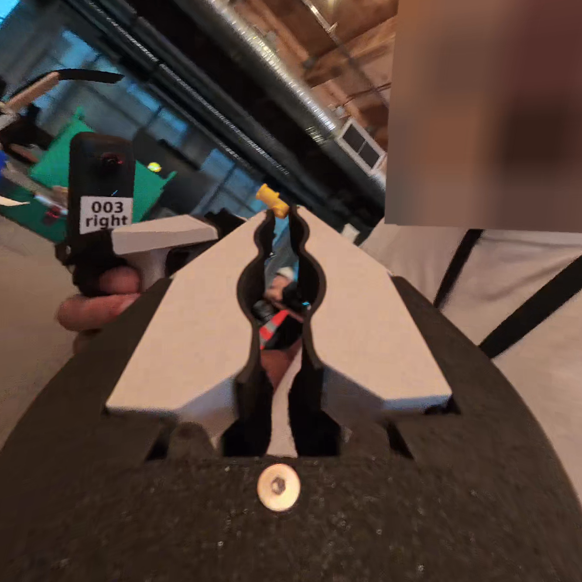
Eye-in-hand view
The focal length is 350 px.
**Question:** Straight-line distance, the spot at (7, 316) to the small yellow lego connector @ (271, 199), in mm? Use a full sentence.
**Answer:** Measured point to point, the spot at (7, 316) and the small yellow lego connector @ (271, 199) are 335mm apart.

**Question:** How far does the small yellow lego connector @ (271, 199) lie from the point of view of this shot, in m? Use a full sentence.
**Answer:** The small yellow lego connector @ (271, 199) appears at a camera distance of 0.141m.

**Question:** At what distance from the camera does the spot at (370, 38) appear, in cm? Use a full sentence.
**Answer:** From where the picture was taken, the spot at (370, 38) is about 301.5cm away.

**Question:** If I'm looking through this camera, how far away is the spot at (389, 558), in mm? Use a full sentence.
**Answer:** From the viewpoint of this photo, the spot at (389, 558) is 49mm away.

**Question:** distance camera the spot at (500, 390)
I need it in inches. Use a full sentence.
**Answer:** The camera sees the spot at (500, 390) at a depth of 2.8in.

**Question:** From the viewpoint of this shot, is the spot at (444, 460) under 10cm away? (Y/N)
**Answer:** Y

